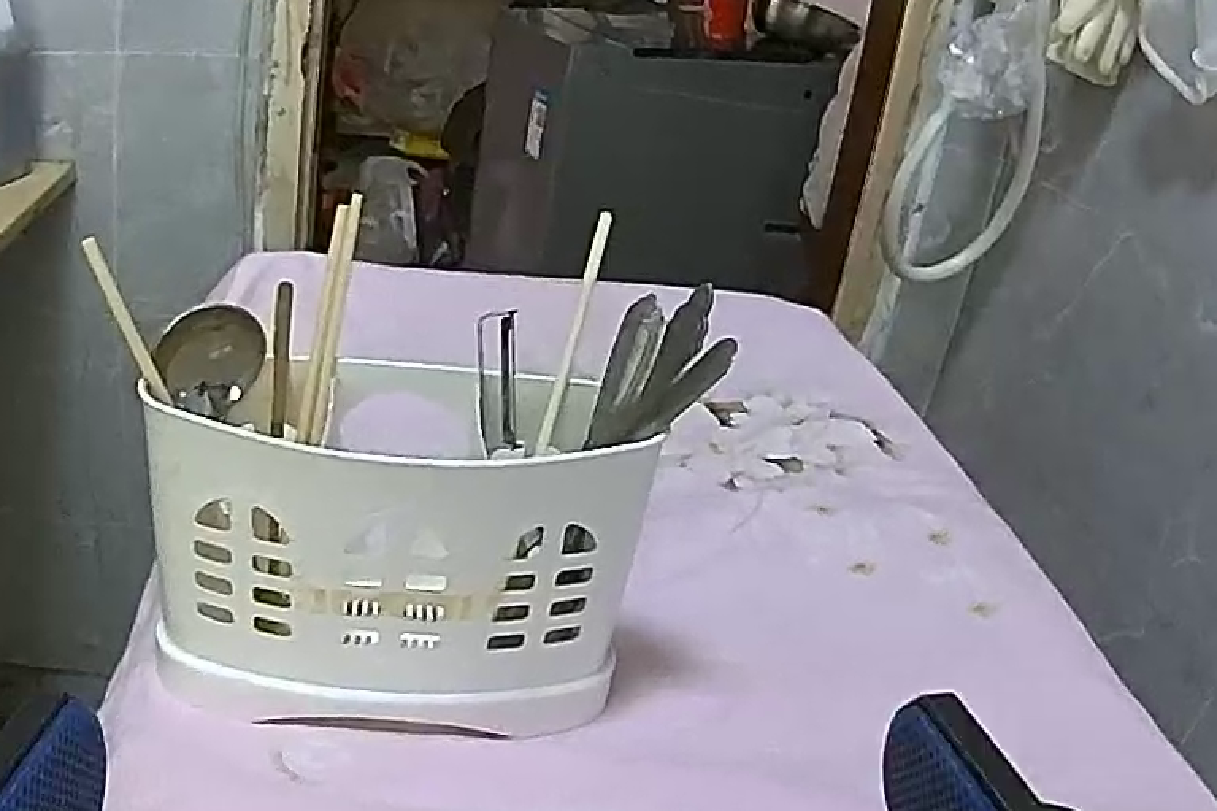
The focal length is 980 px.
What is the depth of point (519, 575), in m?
0.343
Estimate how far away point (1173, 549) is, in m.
0.756
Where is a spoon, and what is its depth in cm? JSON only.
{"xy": [207, 356], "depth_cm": 33.9}
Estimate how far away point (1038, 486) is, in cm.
97.3
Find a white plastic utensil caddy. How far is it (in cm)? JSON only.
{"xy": [321, 584], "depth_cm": 33.6}
